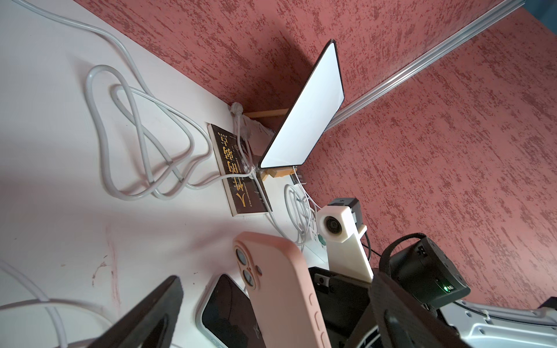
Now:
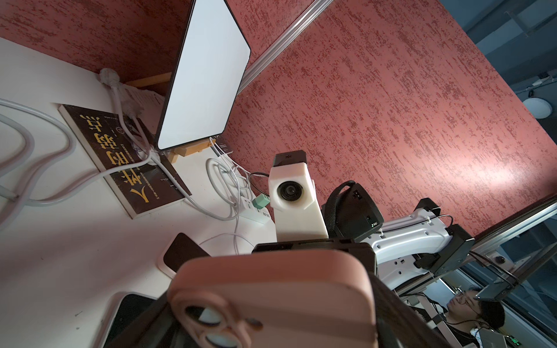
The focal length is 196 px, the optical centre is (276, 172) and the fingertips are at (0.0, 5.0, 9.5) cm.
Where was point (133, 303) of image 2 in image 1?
[226, 283]
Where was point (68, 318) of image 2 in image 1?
[189, 273]
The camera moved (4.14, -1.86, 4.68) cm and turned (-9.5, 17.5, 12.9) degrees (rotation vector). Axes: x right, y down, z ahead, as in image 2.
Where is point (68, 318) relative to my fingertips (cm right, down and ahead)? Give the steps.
In image 1: (189, 273)
Lens distortion: small
Without the rotation = (189, 273) rotated by (9.5, -17.5, -12.9) degrees = (142, 274)
Shift in x = 142 - 68 = 74 px
Pixels from centre = 142 - 276 = -134 px
Depth = (focal length * move right - pixels from centre * move ahead) / shift = (196 * 4.14 - (-134) * 4.68) / 74 = (811.44 - (-627.12)) / 74 = 1438.56 / 74 = 19.4 cm
Right of the camera ≈ -20.7 cm
Down from the camera ≈ 13.5 cm
From the fingertips = (right, down, depth) - fingertips = (-20.7, 13.5, 19.4) - (0.0, 5.0, 9.5) = (-20.7, 8.5, 9.9) cm
Between the fingers? no
